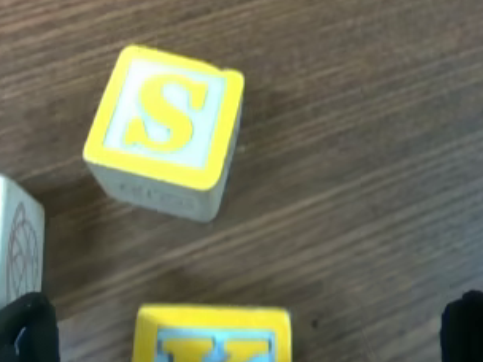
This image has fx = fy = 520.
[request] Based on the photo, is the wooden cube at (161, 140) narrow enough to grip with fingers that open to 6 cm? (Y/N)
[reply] Y.
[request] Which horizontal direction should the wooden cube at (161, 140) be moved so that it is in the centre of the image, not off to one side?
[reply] Right.
